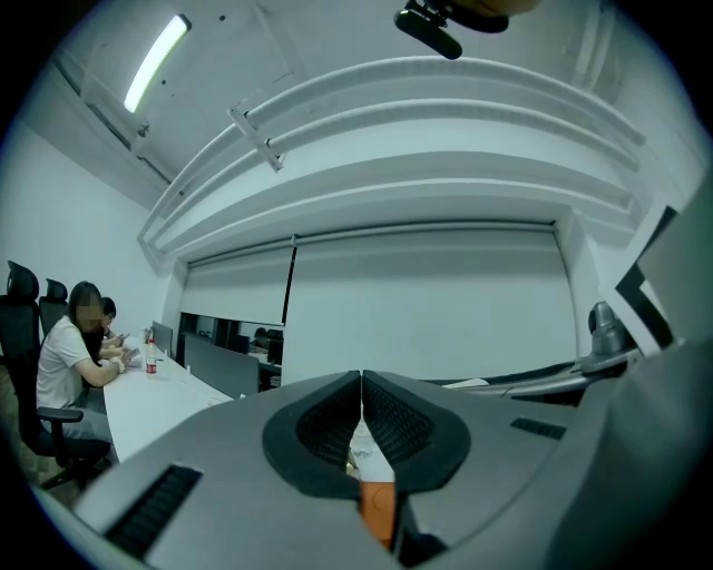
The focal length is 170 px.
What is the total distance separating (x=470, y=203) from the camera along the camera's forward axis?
742mm

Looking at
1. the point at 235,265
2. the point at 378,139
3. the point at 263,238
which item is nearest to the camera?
the point at 378,139

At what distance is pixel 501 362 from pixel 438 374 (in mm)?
331

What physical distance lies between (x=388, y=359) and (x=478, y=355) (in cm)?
44.8

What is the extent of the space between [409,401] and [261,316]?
1.26 m

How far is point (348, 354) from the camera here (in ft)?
2.83

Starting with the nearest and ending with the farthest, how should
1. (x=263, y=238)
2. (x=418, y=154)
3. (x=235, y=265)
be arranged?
(x=418, y=154) → (x=263, y=238) → (x=235, y=265)

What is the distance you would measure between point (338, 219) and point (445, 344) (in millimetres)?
907

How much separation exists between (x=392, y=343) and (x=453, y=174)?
98.8 cm

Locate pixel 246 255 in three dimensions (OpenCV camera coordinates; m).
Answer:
(-0.978, -0.278, 1.310)

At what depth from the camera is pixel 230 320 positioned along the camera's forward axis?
1.20 m

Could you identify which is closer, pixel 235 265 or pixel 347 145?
pixel 347 145

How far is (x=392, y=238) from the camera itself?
3.174ft

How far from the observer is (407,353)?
78.5 cm

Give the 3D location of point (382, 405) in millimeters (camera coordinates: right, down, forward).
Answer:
(13, 65, 81)

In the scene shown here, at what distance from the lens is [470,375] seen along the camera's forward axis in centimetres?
67.0

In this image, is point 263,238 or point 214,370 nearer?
point 214,370

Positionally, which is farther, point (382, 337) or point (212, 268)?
point (212, 268)

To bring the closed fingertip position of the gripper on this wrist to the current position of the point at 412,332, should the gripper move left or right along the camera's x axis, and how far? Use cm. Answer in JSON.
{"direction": "right", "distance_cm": 26.2}

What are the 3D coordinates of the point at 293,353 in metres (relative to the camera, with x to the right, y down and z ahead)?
(-0.394, 0.404, 0.949)

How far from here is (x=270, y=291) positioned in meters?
1.12

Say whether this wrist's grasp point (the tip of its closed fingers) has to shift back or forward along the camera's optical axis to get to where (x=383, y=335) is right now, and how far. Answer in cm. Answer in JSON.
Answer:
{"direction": "forward", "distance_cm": 72.9}

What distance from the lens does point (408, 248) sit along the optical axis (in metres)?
0.93

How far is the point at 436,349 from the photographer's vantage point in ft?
2.47

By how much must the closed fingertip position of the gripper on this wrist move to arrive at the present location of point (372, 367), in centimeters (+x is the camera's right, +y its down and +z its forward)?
(6.4, 36.0, 70.0)

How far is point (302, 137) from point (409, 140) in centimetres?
58.6

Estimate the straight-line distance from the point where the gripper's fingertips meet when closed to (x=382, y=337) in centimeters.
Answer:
76.5
